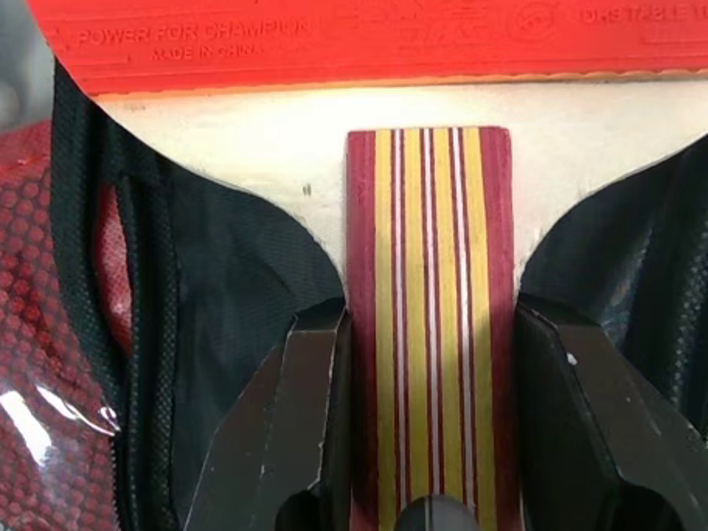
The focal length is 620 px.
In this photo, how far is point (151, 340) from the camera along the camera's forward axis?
132 millimetres

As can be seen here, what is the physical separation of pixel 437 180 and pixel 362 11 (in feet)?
0.096

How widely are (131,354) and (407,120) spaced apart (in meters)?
0.080

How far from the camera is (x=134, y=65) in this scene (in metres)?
0.098

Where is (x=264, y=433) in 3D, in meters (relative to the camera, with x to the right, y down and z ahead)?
(-0.009, 0.018, 0.065)

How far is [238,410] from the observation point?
6.8 cm

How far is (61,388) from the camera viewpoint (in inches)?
5.65

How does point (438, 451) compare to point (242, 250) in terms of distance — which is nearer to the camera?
point (438, 451)

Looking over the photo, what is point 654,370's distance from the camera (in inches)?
4.38

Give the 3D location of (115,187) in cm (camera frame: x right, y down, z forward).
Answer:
(-5.0, -1.6, 12.8)

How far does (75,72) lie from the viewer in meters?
0.099

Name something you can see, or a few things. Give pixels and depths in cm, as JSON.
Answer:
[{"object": "striped wooden handle", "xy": [429, 348], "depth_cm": 8.6}]

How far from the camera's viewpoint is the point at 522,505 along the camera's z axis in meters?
0.084

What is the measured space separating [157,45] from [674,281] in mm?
98

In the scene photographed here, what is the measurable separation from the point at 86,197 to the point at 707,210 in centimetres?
12.1

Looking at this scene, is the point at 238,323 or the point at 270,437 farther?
the point at 238,323

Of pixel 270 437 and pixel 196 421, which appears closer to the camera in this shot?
pixel 270 437

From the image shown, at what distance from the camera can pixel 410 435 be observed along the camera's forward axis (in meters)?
0.085
